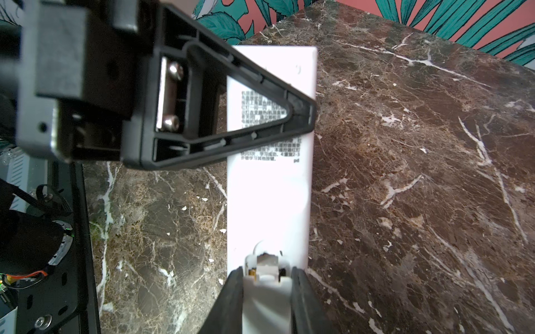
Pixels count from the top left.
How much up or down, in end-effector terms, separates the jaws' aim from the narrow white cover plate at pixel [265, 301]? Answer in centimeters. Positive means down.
0.2
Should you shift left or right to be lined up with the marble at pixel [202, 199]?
left
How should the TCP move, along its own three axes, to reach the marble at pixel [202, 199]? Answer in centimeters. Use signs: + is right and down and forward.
-8.8, 6.9, 16.7
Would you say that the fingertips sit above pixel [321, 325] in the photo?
yes
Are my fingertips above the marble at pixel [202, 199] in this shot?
no
